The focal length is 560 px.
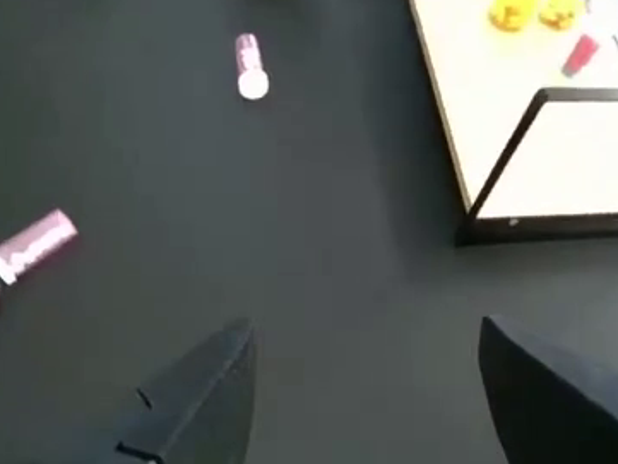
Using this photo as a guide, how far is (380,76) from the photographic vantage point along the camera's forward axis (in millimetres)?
563

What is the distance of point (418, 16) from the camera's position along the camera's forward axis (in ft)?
1.802

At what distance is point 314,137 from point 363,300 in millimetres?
165

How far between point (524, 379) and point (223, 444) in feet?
0.154

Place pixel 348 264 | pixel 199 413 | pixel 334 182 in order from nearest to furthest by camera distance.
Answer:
pixel 199 413 → pixel 348 264 → pixel 334 182

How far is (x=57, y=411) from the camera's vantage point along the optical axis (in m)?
0.377

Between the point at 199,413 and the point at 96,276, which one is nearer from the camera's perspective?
the point at 199,413

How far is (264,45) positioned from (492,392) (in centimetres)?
52.7

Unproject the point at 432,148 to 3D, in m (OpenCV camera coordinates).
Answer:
(0.115, -0.078, 0.519)

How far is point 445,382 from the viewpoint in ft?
1.331

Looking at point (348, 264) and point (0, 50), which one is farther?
point (0, 50)

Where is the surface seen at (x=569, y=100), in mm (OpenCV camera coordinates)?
(147, -74, 312)

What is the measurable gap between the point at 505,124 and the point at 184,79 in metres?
0.300

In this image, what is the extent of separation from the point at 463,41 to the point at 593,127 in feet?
0.473

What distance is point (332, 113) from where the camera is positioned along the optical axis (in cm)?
53.2

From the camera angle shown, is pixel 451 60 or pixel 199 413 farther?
pixel 451 60

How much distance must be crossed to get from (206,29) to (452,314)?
0.374m

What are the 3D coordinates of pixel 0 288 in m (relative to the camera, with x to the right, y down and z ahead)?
(-0.228, 0.042, 0.419)

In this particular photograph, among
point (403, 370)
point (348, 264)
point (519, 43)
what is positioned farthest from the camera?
point (519, 43)

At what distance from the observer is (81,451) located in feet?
0.199

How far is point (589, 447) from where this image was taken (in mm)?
68

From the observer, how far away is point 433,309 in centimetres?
43.6

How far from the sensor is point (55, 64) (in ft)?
1.766
